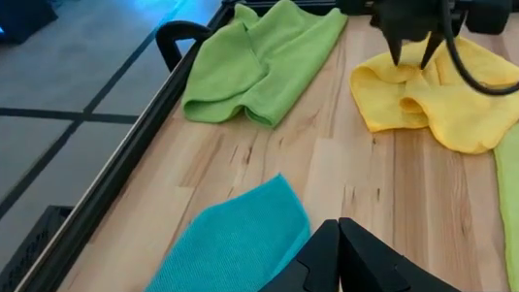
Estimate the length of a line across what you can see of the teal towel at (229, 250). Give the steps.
True span ≈ 16.9 cm
Opposite edges: (145, 291), (306, 215)
Span in the image = √((306 - 145)² + (291 - 215)²) = 178 px
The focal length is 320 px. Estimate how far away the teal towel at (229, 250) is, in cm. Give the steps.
Distance from the camera = focal length × true span / span in the image = 320 × 16.9 / 178 = 30.4 cm
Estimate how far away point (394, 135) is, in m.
0.392
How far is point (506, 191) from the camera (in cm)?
32.6
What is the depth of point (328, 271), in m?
0.068
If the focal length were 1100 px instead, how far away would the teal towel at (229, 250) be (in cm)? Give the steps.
Distance from the camera = focal length × true span / span in the image = 1100 × 16.9 / 178 = 104.4 cm
